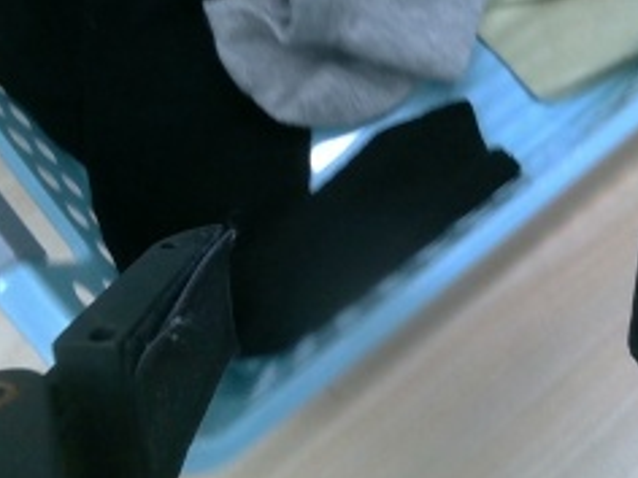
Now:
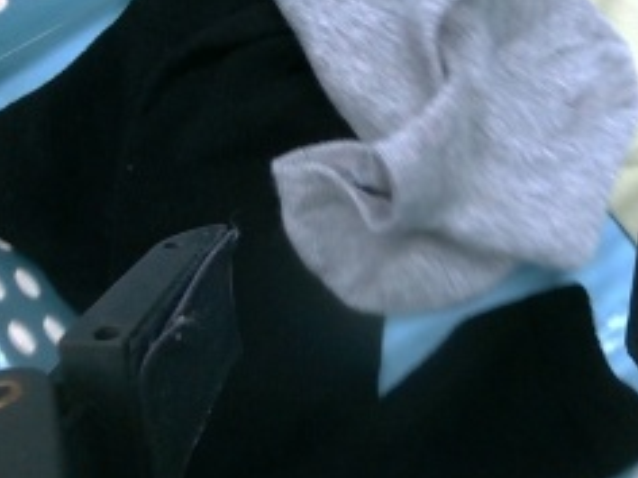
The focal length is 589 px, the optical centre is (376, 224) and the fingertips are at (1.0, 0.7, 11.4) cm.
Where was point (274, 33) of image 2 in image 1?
out of view
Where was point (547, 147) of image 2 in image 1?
out of view
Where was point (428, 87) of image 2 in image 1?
out of view
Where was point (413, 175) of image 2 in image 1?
out of view
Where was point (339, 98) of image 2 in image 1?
out of view
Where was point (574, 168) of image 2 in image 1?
[445, 0]
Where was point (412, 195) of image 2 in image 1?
out of view
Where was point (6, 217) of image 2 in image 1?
out of view
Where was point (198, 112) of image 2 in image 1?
out of view
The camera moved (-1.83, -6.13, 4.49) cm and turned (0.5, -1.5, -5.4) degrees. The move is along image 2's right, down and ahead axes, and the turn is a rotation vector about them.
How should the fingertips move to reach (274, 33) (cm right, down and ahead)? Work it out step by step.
Match in image 1: out of view, so can't triangulate
Estimated depth ≈ 16.8 cm
Right of the camera = (x - centre x) * depth / focal length = (274 - 376) * 16.8 / 589 = -2.9 cm
Down from the camera = (y - centre y) * depth / focal length = (33 - 224) * 16.8 / 589 = -5.4 cm
Offset = (right, down, depth) - fingertips = (-2.9, -5.4, 16.8) - (1.0, 0.7, 11.4) = (-3.9, -6.1, 5.4) cm
If I closed now, would that point be between the fingertips? no
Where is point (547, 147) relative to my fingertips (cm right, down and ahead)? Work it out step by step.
Match in image 1: out of view, so can't triangulate
Estimated depth ≈ 17.1 cm
Right of the camera = (x - centre x) * depth / focal length = (547 - 376) * 17.1 / 589 = 5.0 cm
Down from the camera = (y - centre y) * depth / focal length = (147 - 224) * 17.1 / 589 = -2.2 cm
Offset = (right, down, depth) - fingertips = (5.0, -2.2, 17.1) - (1.0, 0.7, 11.4) = (4.0, -2.9, 5.7) cm
If I closed now, would that point be between the fingertips? no
